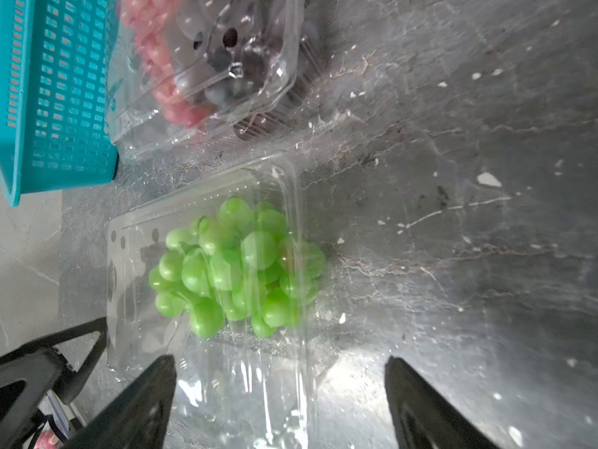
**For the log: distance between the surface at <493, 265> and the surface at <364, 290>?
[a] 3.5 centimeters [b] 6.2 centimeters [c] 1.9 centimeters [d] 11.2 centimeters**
[b]

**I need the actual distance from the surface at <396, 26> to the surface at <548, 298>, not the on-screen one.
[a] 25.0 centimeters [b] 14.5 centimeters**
[b]

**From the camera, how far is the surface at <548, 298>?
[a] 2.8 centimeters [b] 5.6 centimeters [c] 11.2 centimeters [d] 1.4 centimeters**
[c]

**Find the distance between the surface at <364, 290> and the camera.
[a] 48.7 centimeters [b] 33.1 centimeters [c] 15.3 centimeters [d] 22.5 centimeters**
[c]

